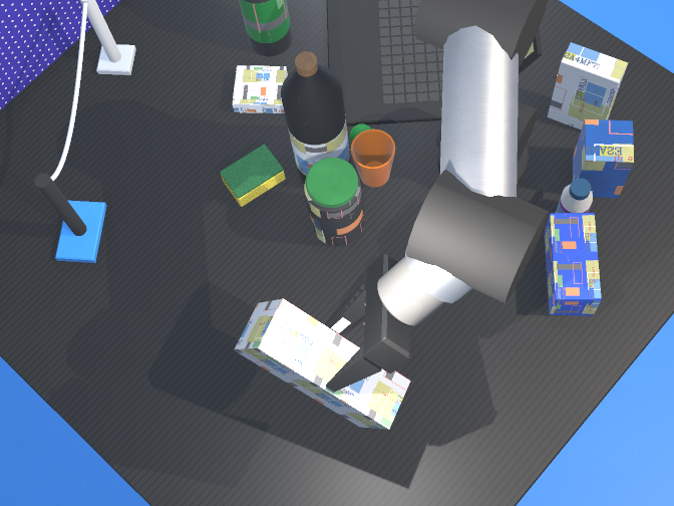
Is the box @ x=572, y=264 less than 300 centimetres from the camera? Write 1 for yes and 0 for no.
1
Estimate the real-world distance between the box @ x=572, y=264 and the bottle @ x=314, y=113. No need to be exact. Don't use digits.
Forty-three centimetres
distance from the spot at x=0, y=242 to the cup @ x=373, y=155? No need to be exact. Don't use digits.
Sixty-two centimetres
What distance is the spot at x=341, y=35 from the camera at? No need to be exact. Don't use digits.
One hundred seventy-one centimetres
Please identify which of the bottle @ x=314, y=113 and the cup @ x=373, y=155 is nearest the camera.
The bottle
Could you estimate how far the spot at x=555, y=262 is from the camera? No need to be exact. Don't use digits.
One hundred forty-seven centimetres
Which one is farther, camera-wise: the spot at x=289, y=50 or the spot at x=570, y=238?
The spot at x=289, y=50
What is the depth value of the spot at x=62, y=371? No need to be exact. Don't use digits.
One hundred fifty-three centimetres
